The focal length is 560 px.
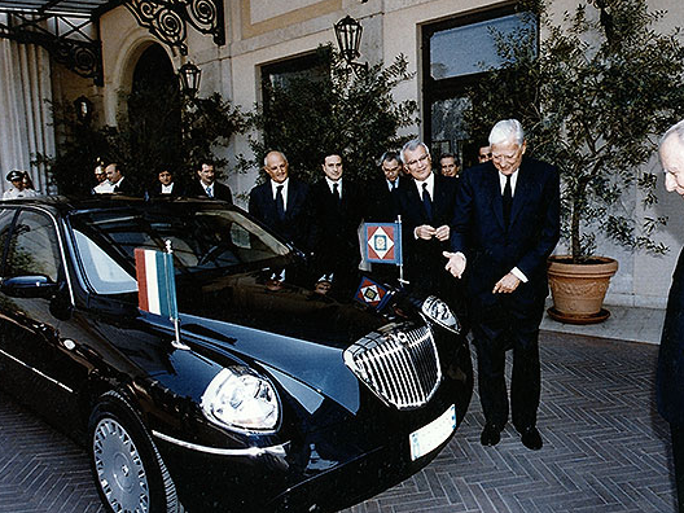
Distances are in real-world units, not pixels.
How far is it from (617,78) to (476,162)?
241 cm

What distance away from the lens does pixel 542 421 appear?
3.77 m

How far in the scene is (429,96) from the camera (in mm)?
8727

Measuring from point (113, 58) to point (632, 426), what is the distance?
15.2 m

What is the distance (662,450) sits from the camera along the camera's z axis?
130 inches

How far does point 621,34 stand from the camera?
18.5 ft

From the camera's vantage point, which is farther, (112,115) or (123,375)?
(112,115)

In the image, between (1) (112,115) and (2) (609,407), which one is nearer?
(2) (609,407)

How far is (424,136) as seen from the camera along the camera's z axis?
8.76 metres

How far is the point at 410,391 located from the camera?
2658 mm

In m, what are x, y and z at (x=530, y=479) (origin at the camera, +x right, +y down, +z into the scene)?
(1.05, 1.24, 3.05)

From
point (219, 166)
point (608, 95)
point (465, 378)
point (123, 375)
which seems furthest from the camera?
point (219, 166)

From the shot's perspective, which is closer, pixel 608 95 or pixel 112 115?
pixel 608 95

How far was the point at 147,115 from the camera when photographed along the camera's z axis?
37.0ft

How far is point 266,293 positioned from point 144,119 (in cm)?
933

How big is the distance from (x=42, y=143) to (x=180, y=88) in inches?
255

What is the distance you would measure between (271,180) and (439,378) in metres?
3.48

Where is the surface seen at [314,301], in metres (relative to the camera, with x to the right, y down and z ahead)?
(-0.15, 0.24, 3.03)

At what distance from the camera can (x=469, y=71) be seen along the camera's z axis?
26.7ft

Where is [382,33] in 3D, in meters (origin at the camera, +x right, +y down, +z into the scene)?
(0.65, -3.54, 8.79)

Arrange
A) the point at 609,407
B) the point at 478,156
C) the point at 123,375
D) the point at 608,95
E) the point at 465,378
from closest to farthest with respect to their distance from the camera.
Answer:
the point at 123,375
the point at 465,378
the point at 609,407
the point at 608,95
the point at 478,156

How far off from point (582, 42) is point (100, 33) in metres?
13.4

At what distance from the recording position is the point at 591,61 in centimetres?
578
